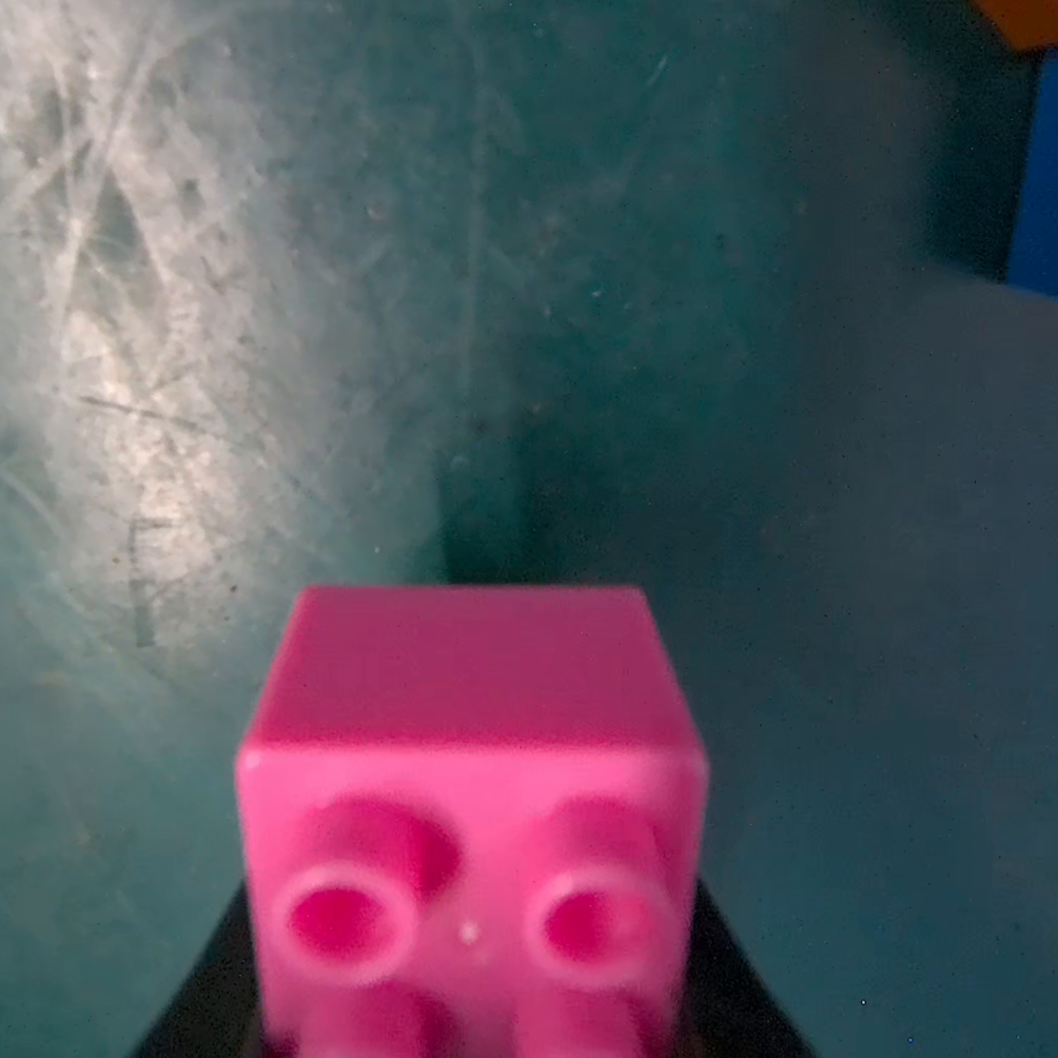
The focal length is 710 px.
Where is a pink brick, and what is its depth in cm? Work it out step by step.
Location: (470, 769)
Endpoints: (242, 831), (700, 831)
Apparent span = 700 - 242 = 458 px
Real span ≈ 4.1 cm
Depth = focal length · real span / apparent span = 710 · 4.1 / 458 = 6.4 cm
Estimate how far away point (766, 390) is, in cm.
10.4
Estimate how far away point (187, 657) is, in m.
0.115
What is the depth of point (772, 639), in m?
0.116
